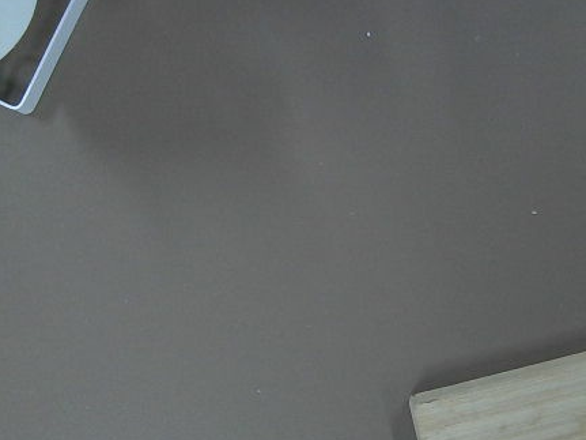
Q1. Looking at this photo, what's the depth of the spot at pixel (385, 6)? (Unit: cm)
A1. Its depth is about 35.7 cm.

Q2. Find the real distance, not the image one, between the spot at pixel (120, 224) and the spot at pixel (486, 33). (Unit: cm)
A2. 23.0 cm

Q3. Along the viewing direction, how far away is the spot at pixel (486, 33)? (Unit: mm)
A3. I'd estimate 355 mm.

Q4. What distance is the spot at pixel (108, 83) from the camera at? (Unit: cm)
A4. It's about 35.9 cm away.

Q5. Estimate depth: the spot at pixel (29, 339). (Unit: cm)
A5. About 35.7 cm.

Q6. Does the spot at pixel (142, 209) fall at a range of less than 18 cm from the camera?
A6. Nope.

